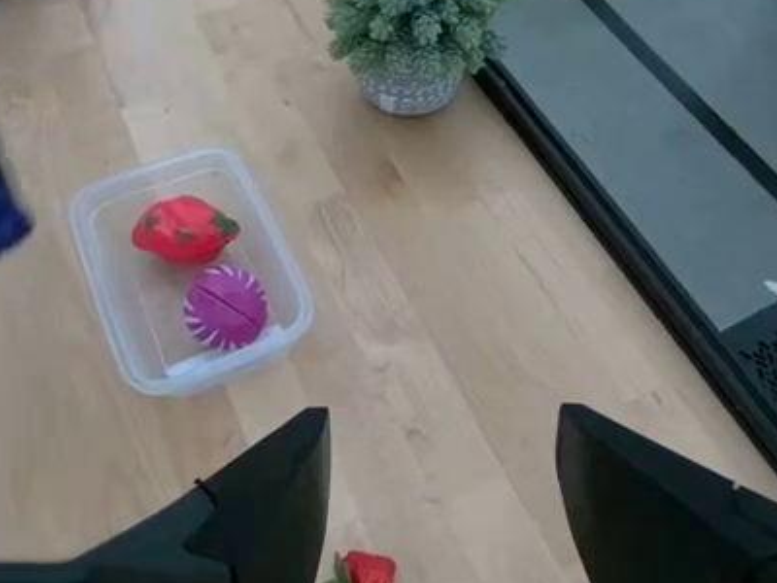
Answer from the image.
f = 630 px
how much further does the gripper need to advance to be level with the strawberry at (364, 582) 173 mm
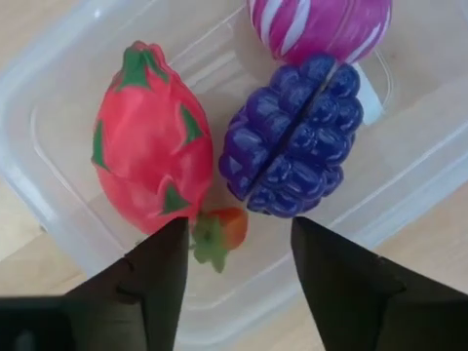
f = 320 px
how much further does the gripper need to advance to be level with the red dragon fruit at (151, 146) 7 mm
